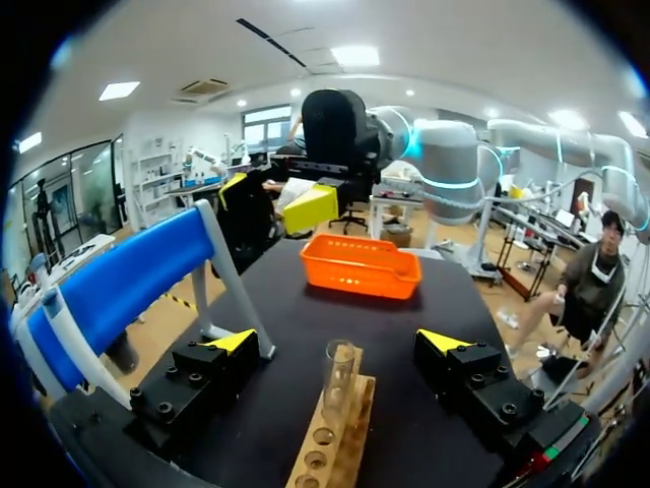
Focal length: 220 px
Answer this for the image: point [285, 75] closer to the camera than the orange tray located at [361, 266]? Return JSON.
Answer:
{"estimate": false}
What's the depth of point [163, 345] in this frame in meters? Return JSON.
Answer:
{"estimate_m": 1.06}
From the camera's point of view, is point [258, 97] more than 8 m away? Return JSON.
Answer:
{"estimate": false}
What's the distance to point [326, 109] from the camera position in meters? Return JSON.
Answer:
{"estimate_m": 0.18}
Which is the more faraway one, point [265, 208] or point [397, 225]? Return JSON.
Answer:
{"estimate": "point [397, 225]"}
